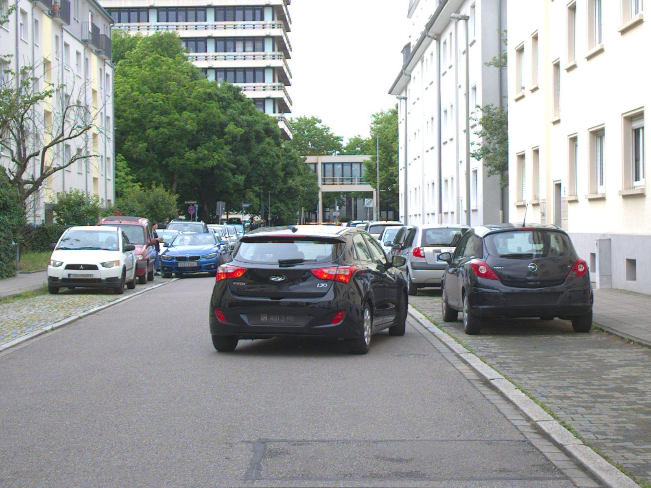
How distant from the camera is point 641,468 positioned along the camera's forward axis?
8.62 meters

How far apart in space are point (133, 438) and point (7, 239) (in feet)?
88.6

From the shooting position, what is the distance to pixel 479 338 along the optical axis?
17965mm

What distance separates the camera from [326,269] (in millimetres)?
15133

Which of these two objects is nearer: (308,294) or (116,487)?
(116,487)

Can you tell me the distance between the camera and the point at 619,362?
14.8 metres

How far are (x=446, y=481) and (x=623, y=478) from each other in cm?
105

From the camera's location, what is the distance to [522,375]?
13673 millimetres

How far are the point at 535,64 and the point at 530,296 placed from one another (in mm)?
24068

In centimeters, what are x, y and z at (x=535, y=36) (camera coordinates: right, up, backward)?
(598, 588, -3982)

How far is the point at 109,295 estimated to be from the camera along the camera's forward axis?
95.8ft

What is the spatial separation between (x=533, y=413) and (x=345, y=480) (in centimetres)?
312

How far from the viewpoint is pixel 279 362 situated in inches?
587

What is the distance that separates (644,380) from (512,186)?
36.6m

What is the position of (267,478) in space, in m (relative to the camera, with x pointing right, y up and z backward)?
(-0.34, -1.36, -8.18)

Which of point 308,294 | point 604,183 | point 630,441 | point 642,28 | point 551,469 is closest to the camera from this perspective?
point 551,469

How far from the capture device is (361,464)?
8742mm

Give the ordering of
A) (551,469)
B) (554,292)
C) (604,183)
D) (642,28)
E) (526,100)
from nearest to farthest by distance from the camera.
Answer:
(551,469), (554,292), (642,28), (604,183), (526,100)

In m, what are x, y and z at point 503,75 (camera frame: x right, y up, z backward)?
(6.27, 5.93, -49.25)

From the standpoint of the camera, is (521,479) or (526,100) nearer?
(521,479)

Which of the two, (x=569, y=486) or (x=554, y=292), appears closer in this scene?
(x=569, y=486)

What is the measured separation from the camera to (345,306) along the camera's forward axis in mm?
15070

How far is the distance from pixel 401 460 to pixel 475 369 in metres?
5.55
